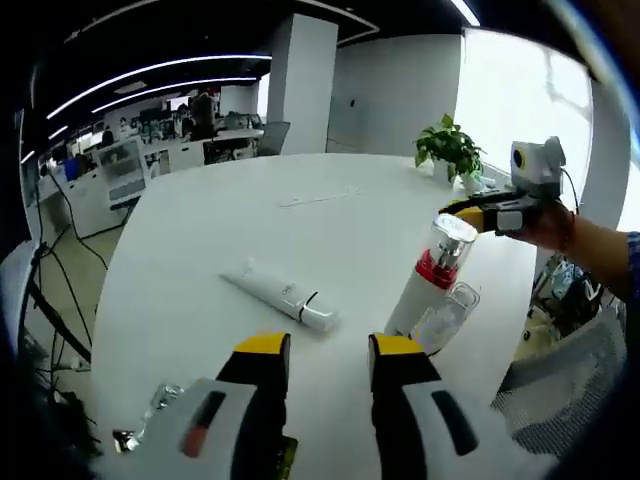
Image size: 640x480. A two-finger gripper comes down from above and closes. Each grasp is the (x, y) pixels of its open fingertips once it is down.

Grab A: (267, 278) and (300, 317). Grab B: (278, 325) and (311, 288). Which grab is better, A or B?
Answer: B

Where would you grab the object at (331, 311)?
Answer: [[274, 321], [289, 275]]

